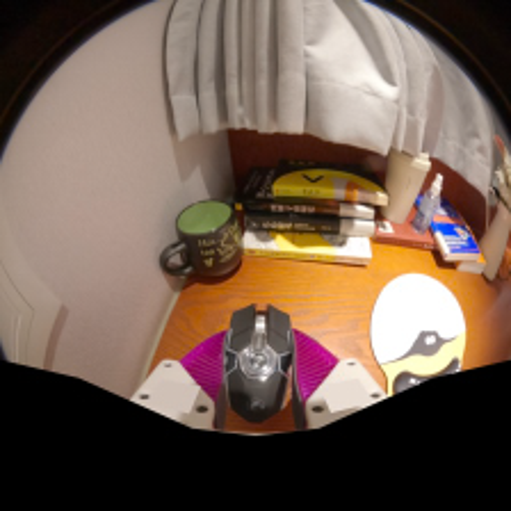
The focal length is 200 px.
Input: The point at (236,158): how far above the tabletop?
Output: It's 87 millimeters up.
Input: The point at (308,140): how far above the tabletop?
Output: Its height is 135 millimeters.
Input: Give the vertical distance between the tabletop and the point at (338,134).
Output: Its height is 205 millimeters.
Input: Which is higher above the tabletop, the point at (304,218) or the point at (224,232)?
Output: The point at (224,232) is higher.
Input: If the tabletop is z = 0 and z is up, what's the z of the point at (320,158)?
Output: It's 93 millimeters up.
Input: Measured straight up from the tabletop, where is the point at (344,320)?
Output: Its height is 0 millimeters.
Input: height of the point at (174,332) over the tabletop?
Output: It's 0 millimeters up.
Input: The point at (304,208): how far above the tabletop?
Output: It's 65 millimeters up.
